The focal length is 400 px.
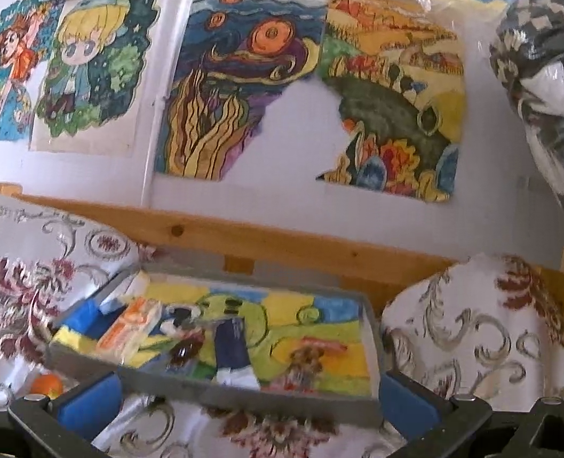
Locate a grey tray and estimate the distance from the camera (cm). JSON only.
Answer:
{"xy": [214, 391], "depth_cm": 34.2}

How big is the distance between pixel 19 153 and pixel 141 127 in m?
0.316

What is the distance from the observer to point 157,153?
2.307 ft

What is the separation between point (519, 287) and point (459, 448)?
0.440 metres

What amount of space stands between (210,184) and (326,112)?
240 mm

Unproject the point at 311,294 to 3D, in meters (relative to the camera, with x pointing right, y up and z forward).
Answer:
(0.044, -0.096, 0.585)

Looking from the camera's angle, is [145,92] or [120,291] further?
[145,92]

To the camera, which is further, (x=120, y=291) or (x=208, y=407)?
(x=120, y=291)

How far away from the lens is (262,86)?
67.9cm

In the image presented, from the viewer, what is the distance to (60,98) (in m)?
0.719

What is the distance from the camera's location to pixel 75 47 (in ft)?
2.333

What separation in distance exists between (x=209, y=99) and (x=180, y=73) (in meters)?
0.082

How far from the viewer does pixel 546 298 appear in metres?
0.411

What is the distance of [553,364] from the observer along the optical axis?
0.323 metres

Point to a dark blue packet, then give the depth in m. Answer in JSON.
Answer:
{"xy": [232, 345], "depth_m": 0.439}

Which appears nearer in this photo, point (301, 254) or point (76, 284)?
point (76, 284)

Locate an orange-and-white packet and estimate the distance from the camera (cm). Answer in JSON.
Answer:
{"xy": [131, 329], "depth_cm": 41.6}

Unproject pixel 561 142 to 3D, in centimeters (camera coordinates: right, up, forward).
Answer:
(36.3, 12.4, 41.6)

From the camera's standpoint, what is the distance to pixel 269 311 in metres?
0.550

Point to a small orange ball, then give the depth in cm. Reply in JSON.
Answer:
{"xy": [48, 384], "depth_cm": 34.1}

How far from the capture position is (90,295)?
18.58 inches
